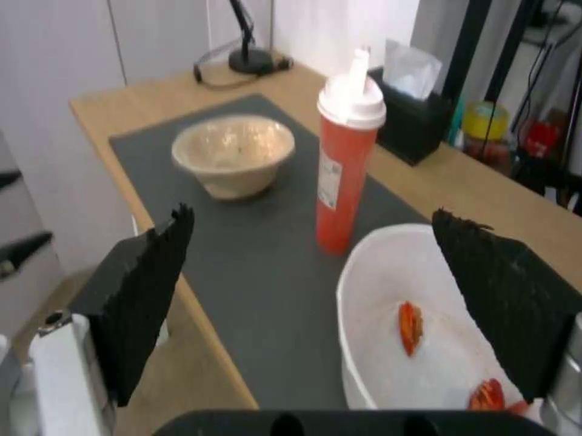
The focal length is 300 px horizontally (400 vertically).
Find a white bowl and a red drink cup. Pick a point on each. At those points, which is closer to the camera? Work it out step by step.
White bowl: pixel (235, 153), depth ≈ 57.0 cm
Red drink cup: pixel (352, 120), depth ≈ 35.1 cm
Comparison: 35.1 < 57.0
Answer: red drink cup
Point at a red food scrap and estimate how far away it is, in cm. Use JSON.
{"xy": [409, 313], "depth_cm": 37.7}
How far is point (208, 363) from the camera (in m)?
1.074
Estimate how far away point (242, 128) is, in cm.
57.3
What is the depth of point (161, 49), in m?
1.208
